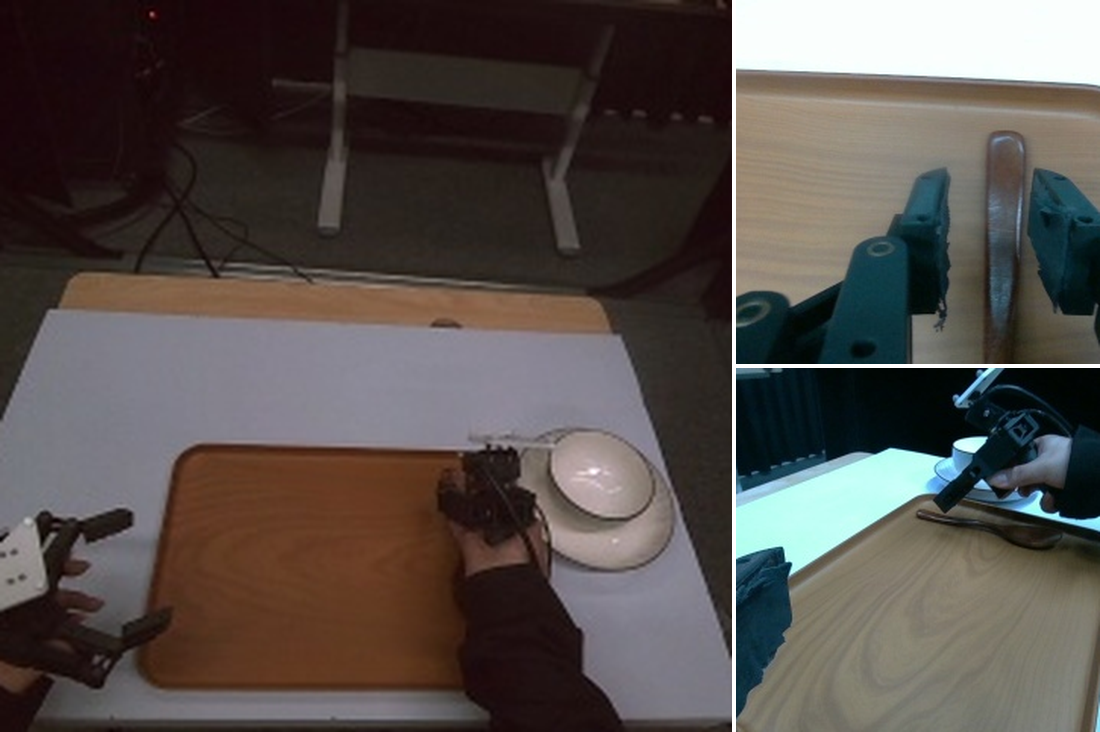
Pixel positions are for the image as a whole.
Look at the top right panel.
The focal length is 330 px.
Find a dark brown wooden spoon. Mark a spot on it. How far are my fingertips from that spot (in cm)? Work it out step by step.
Where the fingertips would meet: at (982, 207), depth ≈ 11.2 cm
Dark brown wooden spoon: at (1003, 250), depth ≈ 12.5 cm
Forward = object depth − fingertip depth = 12.5 − 11.2 = 1.3 cm
Right of the fingertips ≈ 0.9 cm
Down from the fingertips ≈ 1.8 cm
Distance = √(forward² + right² + down²) = √(1.3² + 0.9² + 1.8²) = 2.4 cm
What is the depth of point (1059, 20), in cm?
16.9
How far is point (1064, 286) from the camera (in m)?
0.080
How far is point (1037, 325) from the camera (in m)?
0.117
